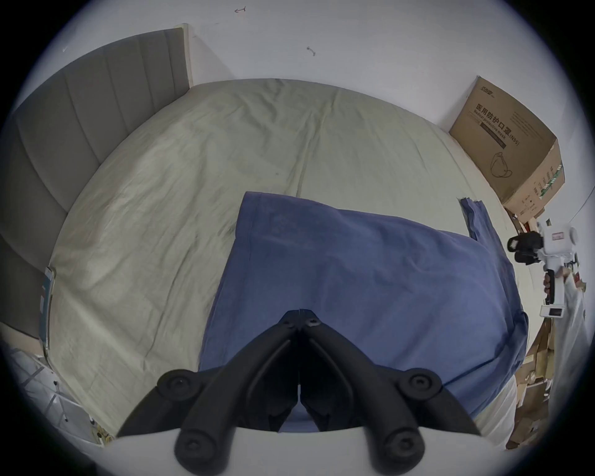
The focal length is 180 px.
measured depth of the spot at (401, 162): 32 cm
which nearer the spot at (152, 307) vs the spot at (385, 165): the spot at (152, 307)
the spot at (237, 146) vs the spot at (326, 225) farther: the spot at (237, 146)
the spot at (200, 236) depth (from camera): 18 cm
measured distance the spot at (326, 225) to the spot at (401, 162): 28 cm
real distance the spot at (395, 200) to the spot at (200, 236): 28 cm
